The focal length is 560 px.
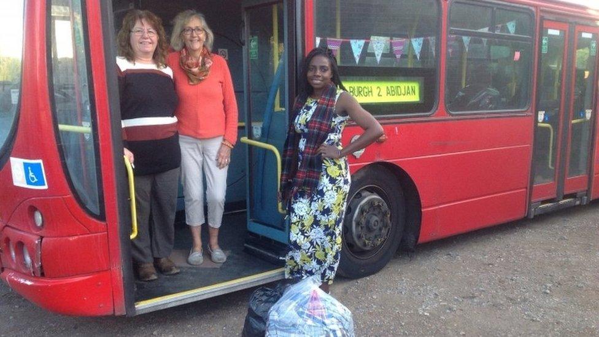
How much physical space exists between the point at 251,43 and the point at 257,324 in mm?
2414

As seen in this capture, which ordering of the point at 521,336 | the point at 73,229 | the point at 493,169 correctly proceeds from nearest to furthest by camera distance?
the point at 73,229 → the point at 521,336 → the point at 493,169

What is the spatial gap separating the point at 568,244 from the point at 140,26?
4608mm

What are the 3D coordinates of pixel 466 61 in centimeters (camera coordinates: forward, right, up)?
(502, 148, 95)

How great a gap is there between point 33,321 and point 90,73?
1895mm

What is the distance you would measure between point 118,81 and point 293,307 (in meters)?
1.80

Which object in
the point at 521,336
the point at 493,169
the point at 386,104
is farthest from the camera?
the point at 493,169

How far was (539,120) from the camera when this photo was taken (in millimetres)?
5801

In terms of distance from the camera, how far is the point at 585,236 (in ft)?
19.7

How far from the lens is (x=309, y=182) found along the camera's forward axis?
3580 millimetres

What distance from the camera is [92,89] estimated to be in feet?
9.91

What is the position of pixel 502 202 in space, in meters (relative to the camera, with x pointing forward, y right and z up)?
(5.50, 1.98, -0.34)

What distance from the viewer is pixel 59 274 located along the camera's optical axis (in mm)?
3041

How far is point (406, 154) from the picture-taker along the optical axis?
4.61 m

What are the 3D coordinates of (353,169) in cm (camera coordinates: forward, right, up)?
(430, 42, -1)

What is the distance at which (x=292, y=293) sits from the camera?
2807 mm

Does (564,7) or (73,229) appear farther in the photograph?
(564,7)

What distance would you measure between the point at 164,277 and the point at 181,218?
159cm

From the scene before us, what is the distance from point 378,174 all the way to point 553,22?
2792 millimetres

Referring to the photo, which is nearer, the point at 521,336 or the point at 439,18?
the point at 521,336

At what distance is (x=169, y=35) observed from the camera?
5.27 meters

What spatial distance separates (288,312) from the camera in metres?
2.69

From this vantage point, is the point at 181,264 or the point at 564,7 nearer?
the point at 181,264
